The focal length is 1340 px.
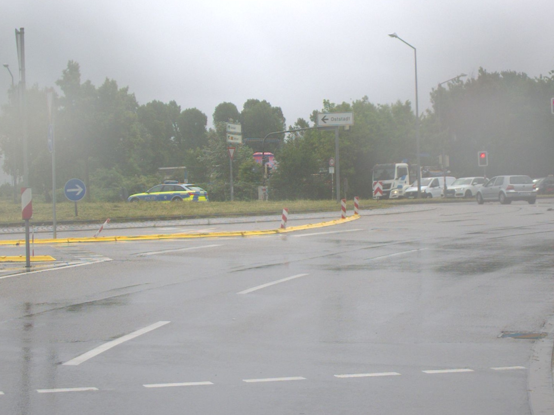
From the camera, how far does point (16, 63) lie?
20.7 meters

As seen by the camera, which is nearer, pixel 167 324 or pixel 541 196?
pixel 167 324

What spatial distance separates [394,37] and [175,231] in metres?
16.5

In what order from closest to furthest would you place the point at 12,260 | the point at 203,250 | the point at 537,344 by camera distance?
1. the point at 537,344
2. the point at 12,260
3. the point at 203,250

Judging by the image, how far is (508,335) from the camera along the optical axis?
12.7m

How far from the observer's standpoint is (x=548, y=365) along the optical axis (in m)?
10.8

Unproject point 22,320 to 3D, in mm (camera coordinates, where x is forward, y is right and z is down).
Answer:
(20761, -3967, 1757)

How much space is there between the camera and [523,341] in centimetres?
1235

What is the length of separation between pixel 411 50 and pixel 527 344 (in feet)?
110

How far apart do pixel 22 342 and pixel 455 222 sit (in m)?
15.3

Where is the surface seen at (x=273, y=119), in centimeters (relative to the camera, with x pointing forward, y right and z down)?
(4560, -12, -300)

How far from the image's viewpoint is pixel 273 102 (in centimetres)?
4556

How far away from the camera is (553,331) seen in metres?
12.9

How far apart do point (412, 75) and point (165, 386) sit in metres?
36.9

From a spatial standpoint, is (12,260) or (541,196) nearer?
(12,260)

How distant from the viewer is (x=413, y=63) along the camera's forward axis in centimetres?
4535

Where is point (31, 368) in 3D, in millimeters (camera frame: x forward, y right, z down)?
(20831, -3837, 2498)

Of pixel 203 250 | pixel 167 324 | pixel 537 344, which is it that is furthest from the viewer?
pixel 203 250

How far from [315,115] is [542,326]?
108 ft

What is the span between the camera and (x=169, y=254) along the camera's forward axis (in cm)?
2318

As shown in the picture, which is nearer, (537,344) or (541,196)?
(537,344)

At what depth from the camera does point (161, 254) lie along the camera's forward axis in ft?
76.4

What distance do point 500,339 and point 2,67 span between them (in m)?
11.0
